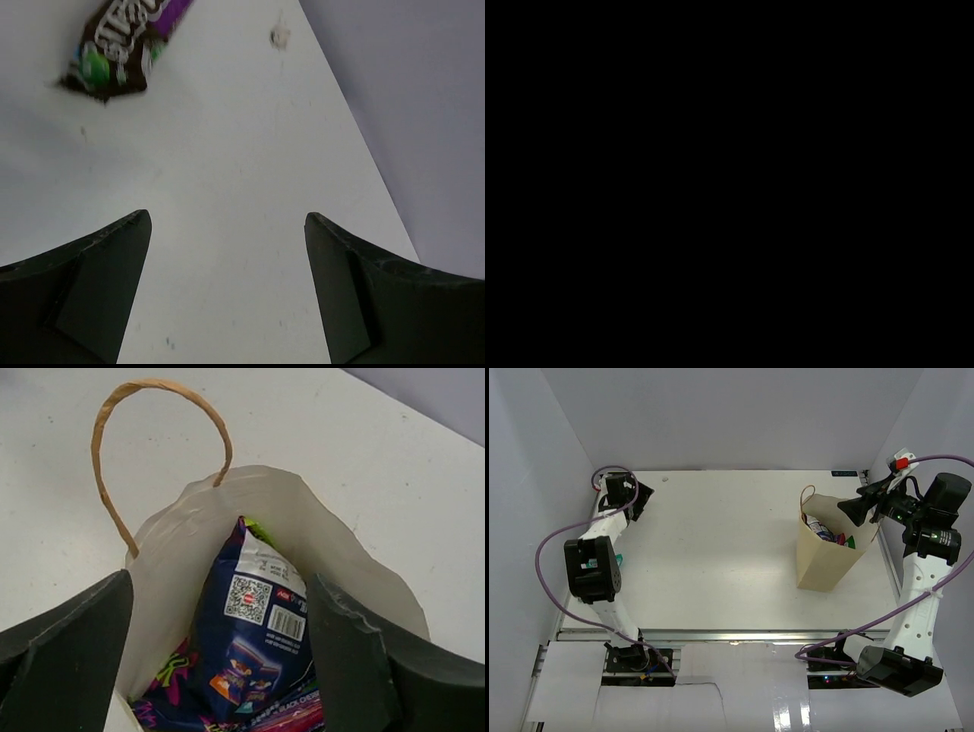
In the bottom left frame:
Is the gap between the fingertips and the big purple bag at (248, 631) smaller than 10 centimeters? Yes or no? No.
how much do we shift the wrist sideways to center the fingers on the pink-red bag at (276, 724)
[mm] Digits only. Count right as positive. 38
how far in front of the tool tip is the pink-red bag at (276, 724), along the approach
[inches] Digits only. 0.9
